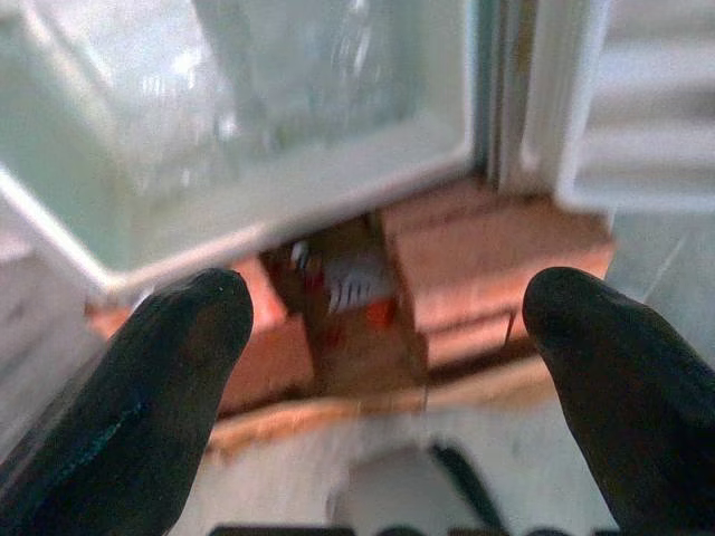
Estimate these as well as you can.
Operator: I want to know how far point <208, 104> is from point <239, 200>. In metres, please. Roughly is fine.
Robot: approximately 0.10m
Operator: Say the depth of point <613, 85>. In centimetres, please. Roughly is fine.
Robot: approximately 29cm
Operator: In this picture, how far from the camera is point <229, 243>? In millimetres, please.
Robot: approximately 470mm
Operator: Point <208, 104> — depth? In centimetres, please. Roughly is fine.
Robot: approximately 46cm
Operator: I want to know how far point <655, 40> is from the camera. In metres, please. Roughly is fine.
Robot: approximately 0.27m
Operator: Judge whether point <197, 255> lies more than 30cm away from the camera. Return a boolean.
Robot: true
